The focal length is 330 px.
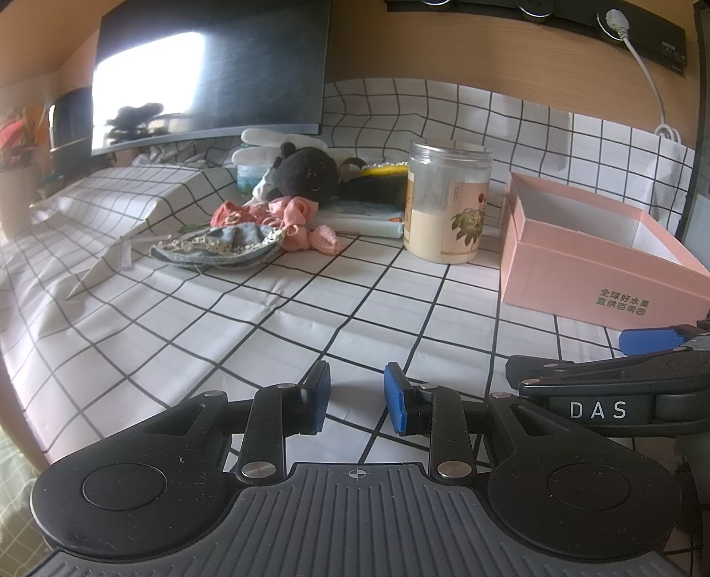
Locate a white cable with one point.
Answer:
(644, 67)

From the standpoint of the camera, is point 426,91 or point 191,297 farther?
point 426,91

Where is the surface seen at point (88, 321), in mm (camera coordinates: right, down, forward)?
(-226, 22, 217)

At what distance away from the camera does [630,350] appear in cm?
18.7

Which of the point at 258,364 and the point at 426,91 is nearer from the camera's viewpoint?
the point at 258,364

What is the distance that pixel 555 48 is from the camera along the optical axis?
0.325 m

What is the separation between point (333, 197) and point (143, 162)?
53.9 centimetres

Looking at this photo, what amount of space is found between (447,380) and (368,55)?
517mm

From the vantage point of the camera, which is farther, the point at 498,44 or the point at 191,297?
the point at 498,44

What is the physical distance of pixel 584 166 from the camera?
39.1 cm

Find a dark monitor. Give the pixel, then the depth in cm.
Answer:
[213, 71], 42.7 cm

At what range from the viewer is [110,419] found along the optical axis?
14.8 centimetres

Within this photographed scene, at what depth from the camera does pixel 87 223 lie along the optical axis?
409mm

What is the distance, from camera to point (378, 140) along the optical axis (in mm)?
463

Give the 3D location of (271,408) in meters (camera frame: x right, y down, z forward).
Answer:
(-0.022, 0.031, 0.085)

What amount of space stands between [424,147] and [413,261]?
0.105 m

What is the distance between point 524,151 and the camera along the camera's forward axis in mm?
417

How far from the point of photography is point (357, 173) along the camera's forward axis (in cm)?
37.0

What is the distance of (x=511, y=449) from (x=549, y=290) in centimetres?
20.3
